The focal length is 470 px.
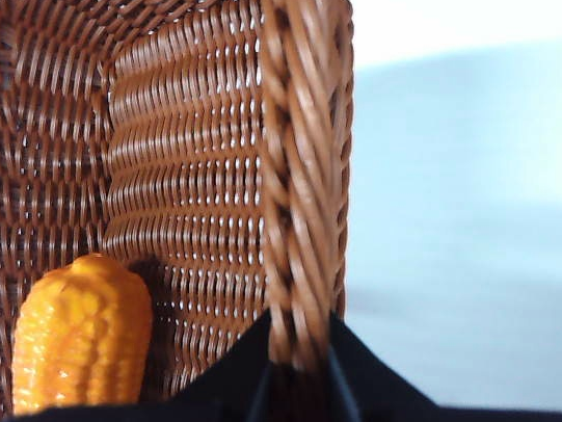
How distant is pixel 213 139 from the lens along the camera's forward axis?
19.3 cm

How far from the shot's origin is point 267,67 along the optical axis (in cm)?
10.2

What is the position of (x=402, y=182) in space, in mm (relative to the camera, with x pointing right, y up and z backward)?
(86, 20, -328)

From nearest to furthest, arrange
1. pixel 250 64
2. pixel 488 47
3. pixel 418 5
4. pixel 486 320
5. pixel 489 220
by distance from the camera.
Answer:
1. pixel 250 64
2. pixel 486 320
3. pixel 489 220
4. pixel 488 47
5. pixel 418 5

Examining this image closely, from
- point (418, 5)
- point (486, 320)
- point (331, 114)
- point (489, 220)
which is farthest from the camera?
point (418, 5)

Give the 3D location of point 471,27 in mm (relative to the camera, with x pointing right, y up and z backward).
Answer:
(143, 138, -352)

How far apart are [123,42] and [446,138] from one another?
21.5cm

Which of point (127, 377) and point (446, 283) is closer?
point (127, 377)

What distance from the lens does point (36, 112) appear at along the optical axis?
0.230 meters

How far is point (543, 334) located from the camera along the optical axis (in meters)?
0.248

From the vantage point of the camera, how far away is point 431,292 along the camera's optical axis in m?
0.287

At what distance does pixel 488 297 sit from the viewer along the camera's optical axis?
0.270 metres

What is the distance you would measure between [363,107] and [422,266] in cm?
14.3

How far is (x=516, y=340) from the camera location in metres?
0.254

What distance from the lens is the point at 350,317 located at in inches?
12.11

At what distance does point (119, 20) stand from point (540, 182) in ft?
0.816

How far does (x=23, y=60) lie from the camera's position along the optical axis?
8.82 inches

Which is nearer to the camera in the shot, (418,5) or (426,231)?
(426,231)

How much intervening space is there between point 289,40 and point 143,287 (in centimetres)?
13.6

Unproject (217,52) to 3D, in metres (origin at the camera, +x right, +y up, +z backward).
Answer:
(-0.026, 0.065, -0.195)

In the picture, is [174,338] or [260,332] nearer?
[260,332]

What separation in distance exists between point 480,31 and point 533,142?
105mm

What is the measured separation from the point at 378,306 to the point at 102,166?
185 mm
